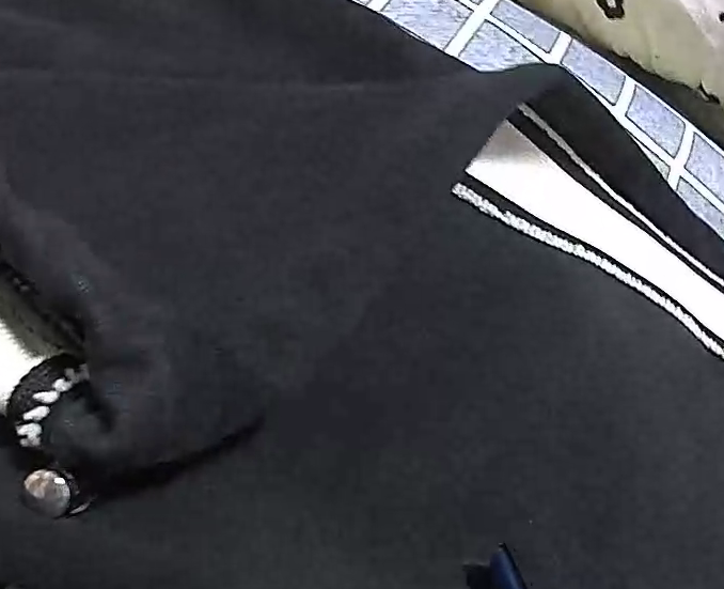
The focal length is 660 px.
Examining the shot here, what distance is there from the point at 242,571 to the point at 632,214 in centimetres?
19.4

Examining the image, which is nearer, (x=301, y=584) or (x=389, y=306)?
(x=301, y=584)

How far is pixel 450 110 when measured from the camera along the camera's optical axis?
0.190m

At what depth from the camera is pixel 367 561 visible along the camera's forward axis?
0.373 ft

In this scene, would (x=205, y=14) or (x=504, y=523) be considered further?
(x=205, y=14)

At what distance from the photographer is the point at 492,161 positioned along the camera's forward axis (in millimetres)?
215

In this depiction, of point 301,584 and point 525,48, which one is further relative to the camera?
point 525,48

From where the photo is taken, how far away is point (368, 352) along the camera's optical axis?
0.146 meters

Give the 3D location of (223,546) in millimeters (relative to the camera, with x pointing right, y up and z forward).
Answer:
(-24, -42, 104)

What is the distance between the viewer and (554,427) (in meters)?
0.154

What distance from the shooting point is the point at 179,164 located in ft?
0.486

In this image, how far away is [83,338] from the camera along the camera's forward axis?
0.102 meters

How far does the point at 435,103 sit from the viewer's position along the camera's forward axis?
19.0 centimetres

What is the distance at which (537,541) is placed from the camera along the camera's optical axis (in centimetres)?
13.2

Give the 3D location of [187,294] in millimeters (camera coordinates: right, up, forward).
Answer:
(-35, 0, 128)

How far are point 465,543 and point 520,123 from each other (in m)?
0.159

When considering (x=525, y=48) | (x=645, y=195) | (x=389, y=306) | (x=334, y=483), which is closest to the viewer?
(x=334, y=483)

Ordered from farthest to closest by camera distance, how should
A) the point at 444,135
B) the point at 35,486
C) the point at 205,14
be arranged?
1. the point at 205,14
2. the point at 444,135
3. the point at 35,486

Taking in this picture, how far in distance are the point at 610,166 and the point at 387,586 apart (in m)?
0.180

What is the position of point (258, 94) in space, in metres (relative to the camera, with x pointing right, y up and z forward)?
(-0.028, 0.055, 0.173)

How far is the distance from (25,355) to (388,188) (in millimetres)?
99

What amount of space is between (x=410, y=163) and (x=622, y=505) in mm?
103

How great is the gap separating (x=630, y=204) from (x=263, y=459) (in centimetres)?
17.9
